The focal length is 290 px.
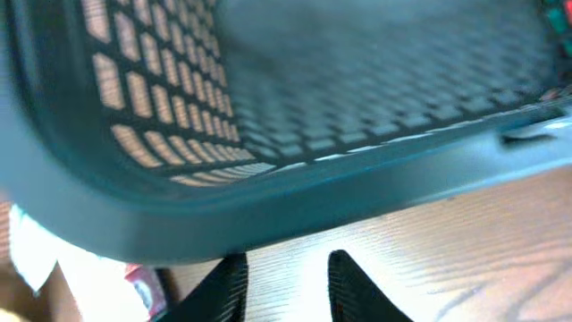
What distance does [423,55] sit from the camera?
33.6cm

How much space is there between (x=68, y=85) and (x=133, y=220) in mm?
60

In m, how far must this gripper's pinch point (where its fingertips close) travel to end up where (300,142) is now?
0.247

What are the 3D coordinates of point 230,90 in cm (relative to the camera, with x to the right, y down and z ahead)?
(-6.7, -8.2, 33.9)

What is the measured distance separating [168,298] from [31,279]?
152 millimetres

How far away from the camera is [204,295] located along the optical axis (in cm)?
6.3

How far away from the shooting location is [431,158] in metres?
0.081

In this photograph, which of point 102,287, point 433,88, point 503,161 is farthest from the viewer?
point 433,88

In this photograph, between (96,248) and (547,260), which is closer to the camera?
(96,248)

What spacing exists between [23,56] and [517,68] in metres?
0.429

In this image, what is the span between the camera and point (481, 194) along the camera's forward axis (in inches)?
13.72

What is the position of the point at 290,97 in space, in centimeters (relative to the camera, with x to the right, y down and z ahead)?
(0.4, -7.5, 33.9)

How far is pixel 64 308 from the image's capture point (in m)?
0.364

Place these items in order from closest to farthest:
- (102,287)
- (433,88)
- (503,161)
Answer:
1. (503,161)
2. (102,287)
3. (433,88)

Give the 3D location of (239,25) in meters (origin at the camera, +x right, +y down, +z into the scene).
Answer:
(-0.057, -0.162, 0.345)

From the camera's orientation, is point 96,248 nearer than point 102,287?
Yes

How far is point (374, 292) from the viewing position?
66 millimetres

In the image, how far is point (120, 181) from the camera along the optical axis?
0.093 m

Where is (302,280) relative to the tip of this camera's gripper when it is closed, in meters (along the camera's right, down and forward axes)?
(0.019, 0.111, 0.256)

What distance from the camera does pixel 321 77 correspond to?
0.340m

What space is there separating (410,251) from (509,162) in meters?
0.301

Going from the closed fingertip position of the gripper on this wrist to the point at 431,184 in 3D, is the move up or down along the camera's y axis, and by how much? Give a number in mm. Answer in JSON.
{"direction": "up", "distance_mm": 27}

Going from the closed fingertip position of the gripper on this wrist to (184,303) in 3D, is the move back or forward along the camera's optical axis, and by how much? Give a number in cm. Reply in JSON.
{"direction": "back", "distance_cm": 3.6}

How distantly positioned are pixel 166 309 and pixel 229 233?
318 mm

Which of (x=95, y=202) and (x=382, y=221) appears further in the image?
(x=382, y=221)

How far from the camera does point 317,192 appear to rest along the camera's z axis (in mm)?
83

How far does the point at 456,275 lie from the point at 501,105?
207 mm
